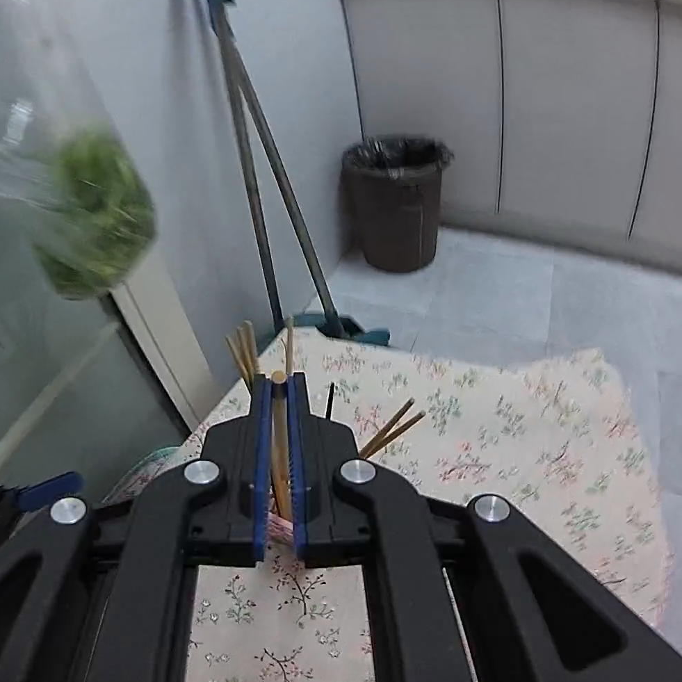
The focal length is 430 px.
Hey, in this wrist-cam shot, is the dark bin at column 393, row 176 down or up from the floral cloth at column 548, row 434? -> up
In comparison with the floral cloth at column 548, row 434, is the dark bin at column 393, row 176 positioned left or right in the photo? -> left
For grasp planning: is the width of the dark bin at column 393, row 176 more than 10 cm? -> yes
